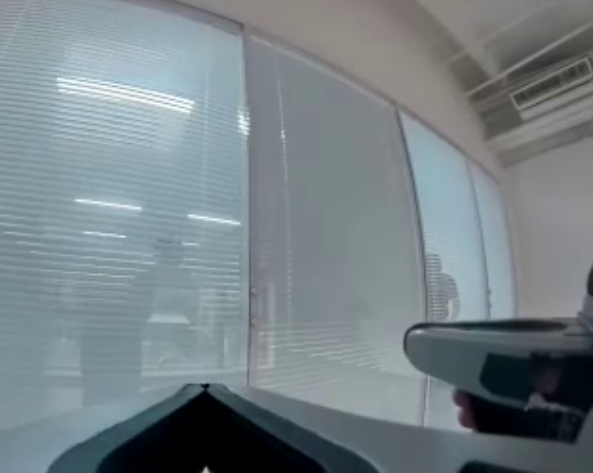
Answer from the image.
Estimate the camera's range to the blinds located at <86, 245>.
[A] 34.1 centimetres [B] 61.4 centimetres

B

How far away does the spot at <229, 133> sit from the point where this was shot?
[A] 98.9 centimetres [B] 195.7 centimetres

A

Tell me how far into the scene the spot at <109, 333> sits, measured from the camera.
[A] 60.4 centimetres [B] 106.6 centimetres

A

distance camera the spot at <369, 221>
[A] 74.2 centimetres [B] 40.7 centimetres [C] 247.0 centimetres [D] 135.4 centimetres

D

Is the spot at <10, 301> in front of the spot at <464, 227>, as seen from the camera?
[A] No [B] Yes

B

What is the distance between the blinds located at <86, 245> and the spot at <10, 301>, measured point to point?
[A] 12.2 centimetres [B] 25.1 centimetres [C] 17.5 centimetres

B

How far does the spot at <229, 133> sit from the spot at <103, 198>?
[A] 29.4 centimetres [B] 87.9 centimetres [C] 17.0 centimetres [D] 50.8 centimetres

D

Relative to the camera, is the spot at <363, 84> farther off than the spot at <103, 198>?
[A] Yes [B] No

A

